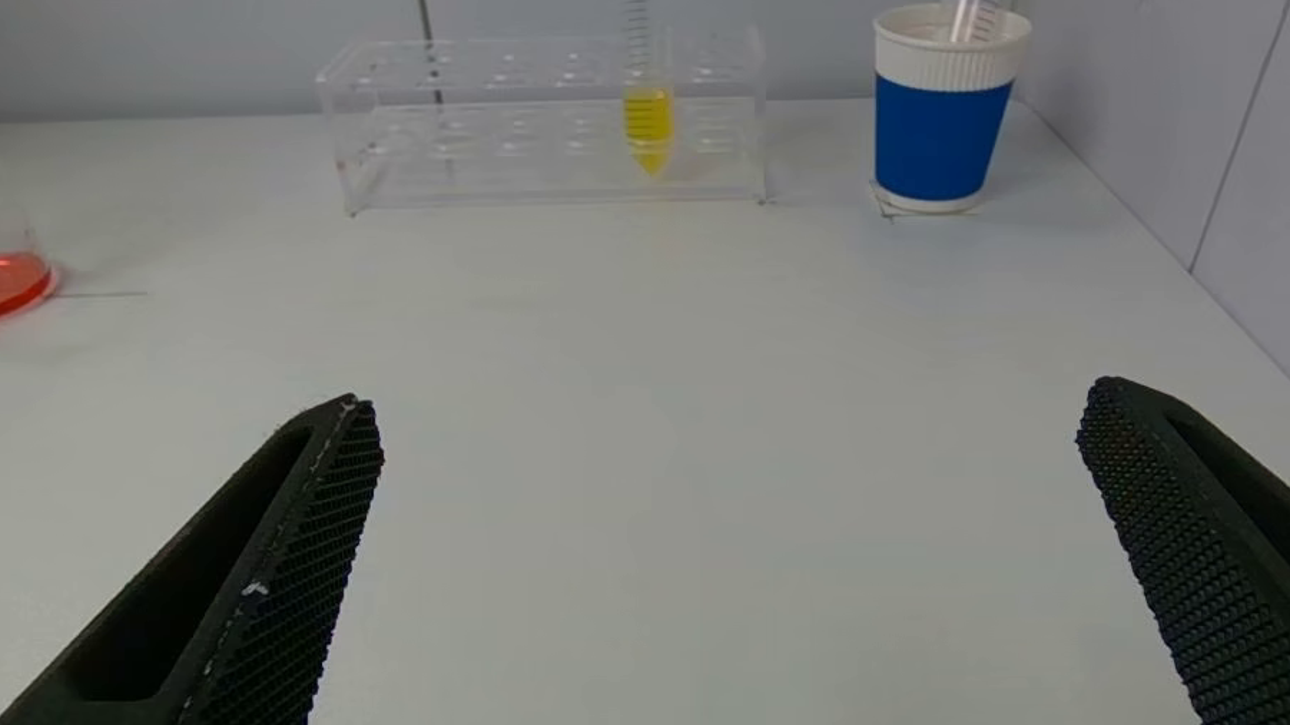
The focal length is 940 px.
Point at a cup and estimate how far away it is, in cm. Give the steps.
Location: (941, 79)
Endpoints: (952, 42), (952, 211)
Apparent size = 211 - 42 = 169 px
True size ≈ 8.7 cm
Distance from the camera = focal length · true size / apparent size = 940 · 8.7 / 169 = 48.4 cm
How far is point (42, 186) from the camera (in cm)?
56.7
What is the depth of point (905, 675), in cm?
25.9
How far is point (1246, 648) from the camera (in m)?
0.09
